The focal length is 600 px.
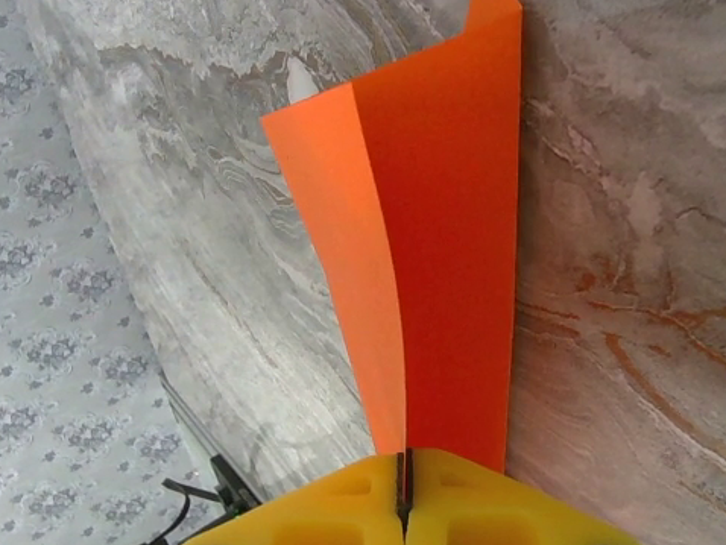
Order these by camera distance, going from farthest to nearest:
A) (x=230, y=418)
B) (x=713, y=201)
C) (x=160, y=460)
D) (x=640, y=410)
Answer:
(x=160, y=460), (x=230, y=418), (x=640, y=410), (x=713, y=201)

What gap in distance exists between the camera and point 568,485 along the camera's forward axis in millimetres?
133

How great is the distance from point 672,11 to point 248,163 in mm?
169

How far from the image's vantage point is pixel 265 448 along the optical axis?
1.310 feet

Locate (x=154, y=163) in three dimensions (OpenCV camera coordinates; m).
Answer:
(-0.120, -0.063, 0.346)

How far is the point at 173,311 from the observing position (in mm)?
483

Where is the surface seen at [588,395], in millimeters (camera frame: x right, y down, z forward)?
(45, 24, 115)

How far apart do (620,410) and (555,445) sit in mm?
25

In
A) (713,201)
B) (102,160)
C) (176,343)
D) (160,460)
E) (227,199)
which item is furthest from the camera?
(160,460)

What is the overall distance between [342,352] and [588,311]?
0.121 metres

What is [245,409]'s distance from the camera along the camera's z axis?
400 millimetres

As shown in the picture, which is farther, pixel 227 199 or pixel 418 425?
pixel 227 199

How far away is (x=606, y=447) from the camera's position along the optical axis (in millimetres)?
117

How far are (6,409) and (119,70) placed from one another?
0.510 meters

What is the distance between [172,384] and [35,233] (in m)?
0.220

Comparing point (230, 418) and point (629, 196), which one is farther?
point (230, 418)

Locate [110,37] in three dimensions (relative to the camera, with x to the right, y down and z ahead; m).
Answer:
(-0.135, -0.126, 0.319)

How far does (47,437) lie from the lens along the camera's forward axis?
70.8cm

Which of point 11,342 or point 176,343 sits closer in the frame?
point 176,343

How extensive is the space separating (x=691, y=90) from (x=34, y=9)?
1.782 feet

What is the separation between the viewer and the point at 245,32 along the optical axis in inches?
7.13

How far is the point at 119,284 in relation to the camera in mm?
709

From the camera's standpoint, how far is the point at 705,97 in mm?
74
